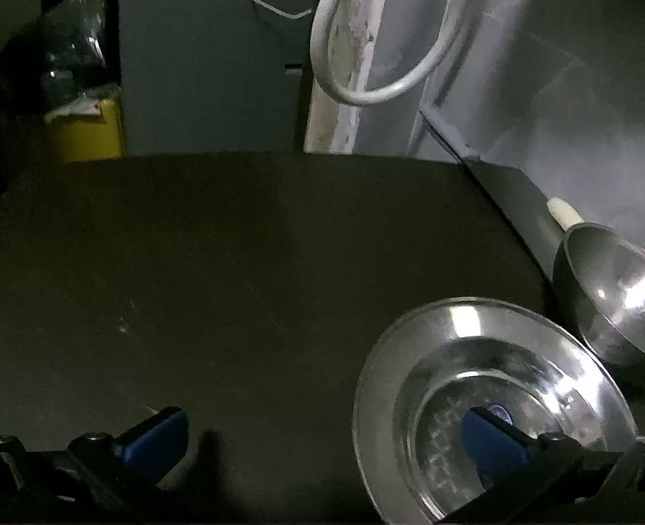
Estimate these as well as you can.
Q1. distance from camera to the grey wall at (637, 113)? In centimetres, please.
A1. 26.1 centimeters

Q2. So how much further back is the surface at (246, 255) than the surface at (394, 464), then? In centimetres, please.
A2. 9.7 centimeters

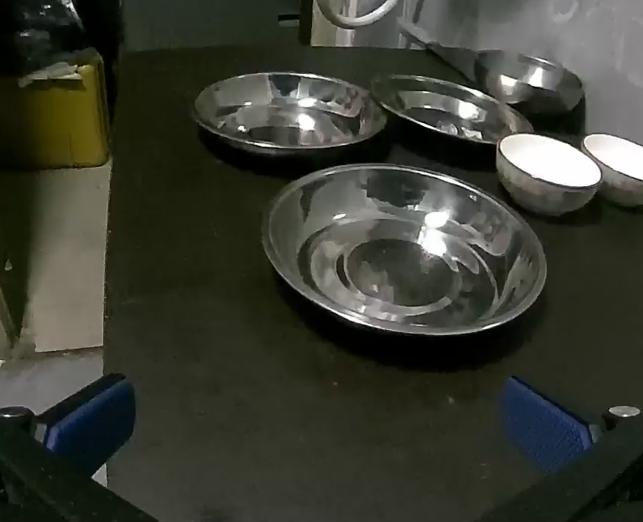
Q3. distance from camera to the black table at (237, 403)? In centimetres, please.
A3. 25.8 centimeters

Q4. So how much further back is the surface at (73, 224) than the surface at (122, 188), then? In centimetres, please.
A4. 118.7 centimeters

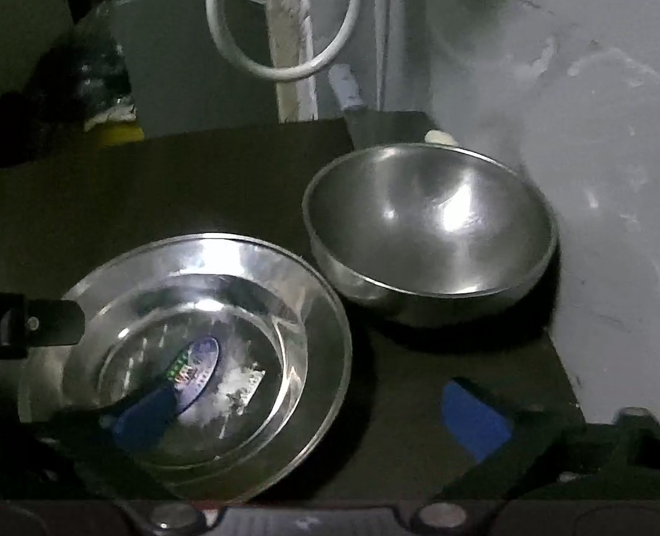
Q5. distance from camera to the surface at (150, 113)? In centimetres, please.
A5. 100.3 centimeters

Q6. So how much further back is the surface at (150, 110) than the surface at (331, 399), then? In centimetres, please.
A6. 81.7 centimeters

